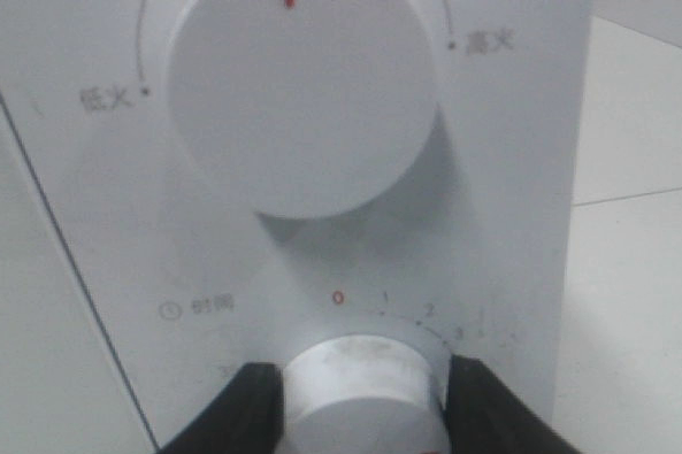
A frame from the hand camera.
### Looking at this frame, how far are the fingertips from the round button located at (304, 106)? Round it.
7cm

